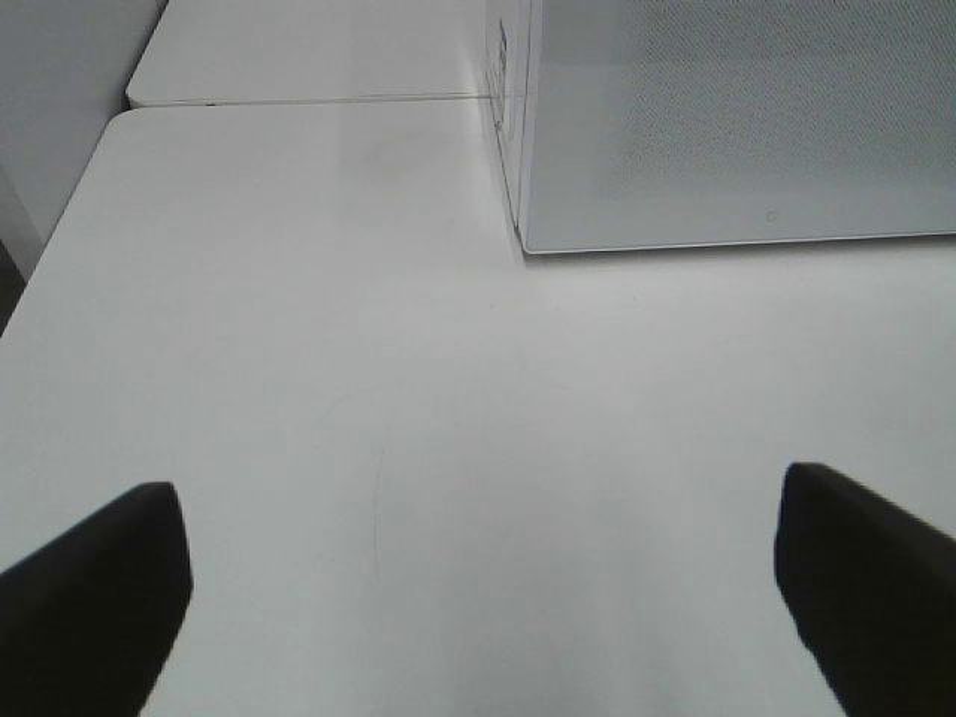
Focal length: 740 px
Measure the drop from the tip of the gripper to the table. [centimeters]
26.0
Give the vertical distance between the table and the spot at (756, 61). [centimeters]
15.6
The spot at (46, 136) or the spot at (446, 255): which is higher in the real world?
spot at (46, 136)
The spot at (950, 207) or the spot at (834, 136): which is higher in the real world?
spot at (834, 136)
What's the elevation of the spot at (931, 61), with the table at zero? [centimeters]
15.1
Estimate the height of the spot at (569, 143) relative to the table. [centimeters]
10.9
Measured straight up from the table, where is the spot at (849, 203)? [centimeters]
4.4
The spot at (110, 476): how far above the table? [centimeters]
0.0
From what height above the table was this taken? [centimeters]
36.9
